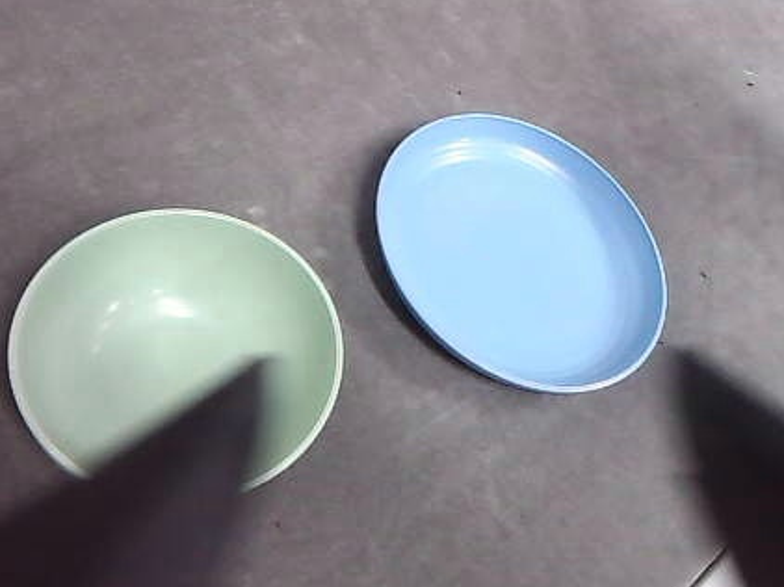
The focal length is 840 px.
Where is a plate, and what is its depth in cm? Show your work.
Pixel: (517, 251)
Endpoints: (396, 146), (643, 363)
Span in the image = √((643 − 396)² + (363 − 146)²) = 329 px
Physical span ≈ 19.9 cm
Distance from the camera = focal length × physical span / span in the image = 840 × 19.9 / 329 = 50.8 cm
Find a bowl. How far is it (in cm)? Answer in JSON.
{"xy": [166, 327], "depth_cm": 41.4}
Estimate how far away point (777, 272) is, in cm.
64.2
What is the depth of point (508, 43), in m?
0.67
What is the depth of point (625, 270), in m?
0.56
